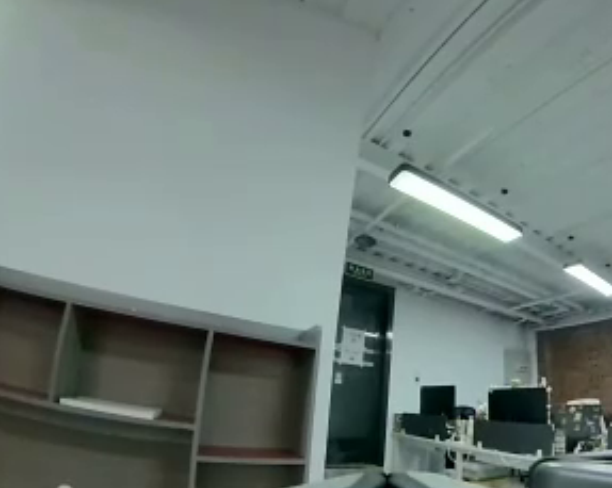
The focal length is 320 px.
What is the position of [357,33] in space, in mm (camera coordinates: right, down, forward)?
(214, -1106, 1587)

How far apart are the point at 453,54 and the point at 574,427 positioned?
8.829ft

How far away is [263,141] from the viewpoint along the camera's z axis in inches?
43.50

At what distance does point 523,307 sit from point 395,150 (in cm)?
387.9

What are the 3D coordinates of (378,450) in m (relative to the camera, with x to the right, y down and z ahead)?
(0.846, 2.663, 3.516)

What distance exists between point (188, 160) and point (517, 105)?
6.332 ft

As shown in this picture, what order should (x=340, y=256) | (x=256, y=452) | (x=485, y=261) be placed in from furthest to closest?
(x=485, y=261) > (x=340, y=256) > (x=256, y=452)

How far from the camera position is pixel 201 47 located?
46.26 inches

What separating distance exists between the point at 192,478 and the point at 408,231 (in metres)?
2.916

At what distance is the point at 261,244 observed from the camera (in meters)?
0.962

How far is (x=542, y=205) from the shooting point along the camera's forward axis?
2.485 m

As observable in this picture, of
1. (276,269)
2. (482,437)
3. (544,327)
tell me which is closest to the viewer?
(276,269)

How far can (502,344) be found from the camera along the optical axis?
14.816 ft

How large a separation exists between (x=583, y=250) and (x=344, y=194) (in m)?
3.478

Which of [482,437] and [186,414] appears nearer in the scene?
[186,414]

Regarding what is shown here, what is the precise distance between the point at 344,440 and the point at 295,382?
3.417 metres

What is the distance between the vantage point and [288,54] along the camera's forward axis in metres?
1.321

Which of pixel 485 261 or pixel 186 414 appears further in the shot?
pixel 485 261

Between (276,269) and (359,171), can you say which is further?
(359,171)

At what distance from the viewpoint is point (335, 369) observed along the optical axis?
12.653 feet

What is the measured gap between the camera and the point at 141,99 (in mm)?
1015

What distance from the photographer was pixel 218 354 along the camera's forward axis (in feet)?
2.631

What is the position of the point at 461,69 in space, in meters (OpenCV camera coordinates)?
(0.821, -1.041, 1.651)
